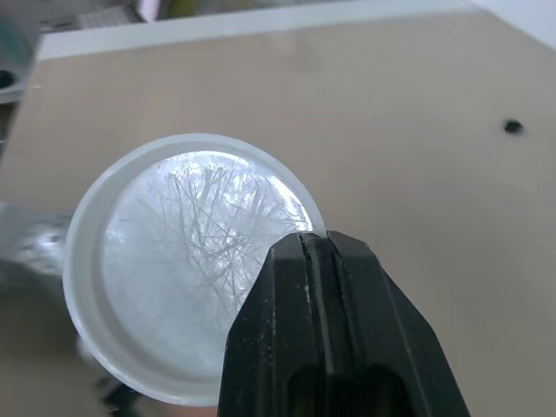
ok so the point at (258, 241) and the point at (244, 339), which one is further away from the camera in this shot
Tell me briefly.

The point at (258, 241) is further.

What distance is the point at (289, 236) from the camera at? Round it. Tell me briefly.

Close to 9 centimetres.

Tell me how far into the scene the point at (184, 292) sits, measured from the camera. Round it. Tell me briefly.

Maybe 11 centimetres.

